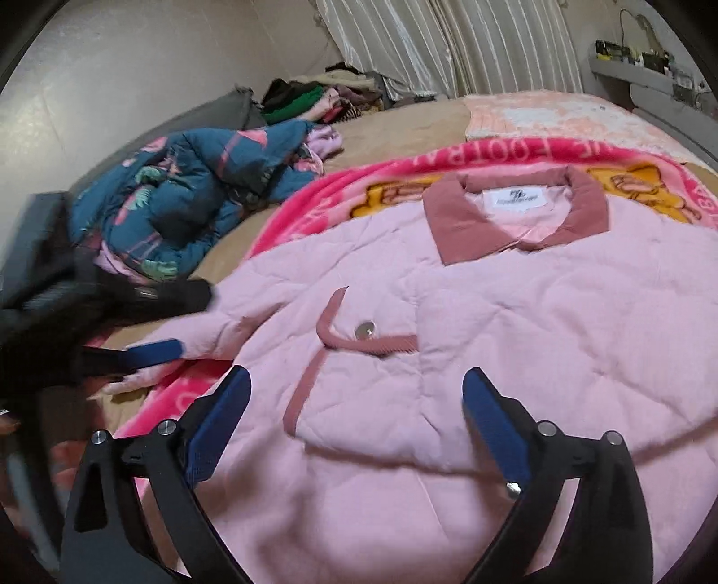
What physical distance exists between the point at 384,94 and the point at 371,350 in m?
2.522

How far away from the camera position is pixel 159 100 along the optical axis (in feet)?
3.657

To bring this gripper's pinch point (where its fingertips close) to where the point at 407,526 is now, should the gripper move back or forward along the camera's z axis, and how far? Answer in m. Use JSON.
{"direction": "back", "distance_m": 0.020}

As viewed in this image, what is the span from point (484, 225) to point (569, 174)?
16.2cm

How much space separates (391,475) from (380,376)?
6.3 centimetres

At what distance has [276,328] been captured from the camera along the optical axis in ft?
0.869

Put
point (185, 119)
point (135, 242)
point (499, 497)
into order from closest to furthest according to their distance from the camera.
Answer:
point (499, 497), point (135, 242), point (185, 119)

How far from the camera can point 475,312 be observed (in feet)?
0.524

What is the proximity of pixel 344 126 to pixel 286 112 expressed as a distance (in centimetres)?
65.2

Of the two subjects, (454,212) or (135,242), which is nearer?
(454,212)

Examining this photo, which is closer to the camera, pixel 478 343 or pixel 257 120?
pixel 478 343

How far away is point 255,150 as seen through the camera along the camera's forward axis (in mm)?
626

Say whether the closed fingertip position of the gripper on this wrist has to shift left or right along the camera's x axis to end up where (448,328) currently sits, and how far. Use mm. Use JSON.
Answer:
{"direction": "right", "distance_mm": 54}

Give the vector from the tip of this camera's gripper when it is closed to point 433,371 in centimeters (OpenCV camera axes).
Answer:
(4.2, 0.6, 1.8)

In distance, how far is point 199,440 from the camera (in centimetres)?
6.6

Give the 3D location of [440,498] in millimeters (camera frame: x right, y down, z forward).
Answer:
(46, 112, 116)

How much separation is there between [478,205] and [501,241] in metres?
0.091

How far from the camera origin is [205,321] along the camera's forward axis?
11.23 inches

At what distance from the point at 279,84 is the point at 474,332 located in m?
2.289

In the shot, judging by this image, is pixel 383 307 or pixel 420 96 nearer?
pixel 383 307

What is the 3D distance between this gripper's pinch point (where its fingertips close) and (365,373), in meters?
0.042

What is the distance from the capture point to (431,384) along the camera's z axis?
14.3 centimetres

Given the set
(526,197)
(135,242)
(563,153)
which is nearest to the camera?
(526,197)

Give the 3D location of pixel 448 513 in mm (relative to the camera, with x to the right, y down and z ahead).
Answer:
(49, 117, 107)

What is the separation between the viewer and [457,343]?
0.152m

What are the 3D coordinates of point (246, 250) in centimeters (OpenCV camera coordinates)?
(-24.1, -9.7, 56.3)

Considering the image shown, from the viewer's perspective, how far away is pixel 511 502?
0.320 ft
